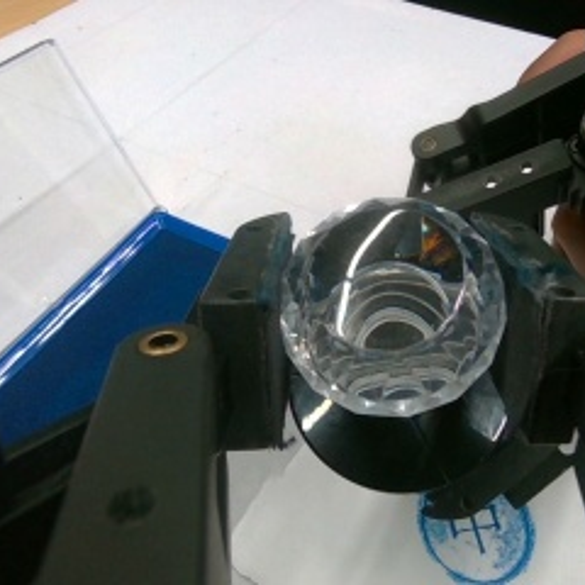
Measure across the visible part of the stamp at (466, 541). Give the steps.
Physical size: about 4.0 cm
Endpoints: (425, 541), (535, 541)
Apparent size = 535 - 425 = 110 px
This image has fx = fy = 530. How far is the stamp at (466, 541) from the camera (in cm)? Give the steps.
Distance from the camera = focal length * physical size / apparent size = 530 * 4.0 / 110 = 19.3 cm
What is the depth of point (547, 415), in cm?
8.6
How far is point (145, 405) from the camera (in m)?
0.065
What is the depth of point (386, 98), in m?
0.366
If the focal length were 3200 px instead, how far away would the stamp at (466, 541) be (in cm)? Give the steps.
Distance from the camera = focal length * physical size / apparent size = 3200 * 4.0 / 110 = 116.4 cm
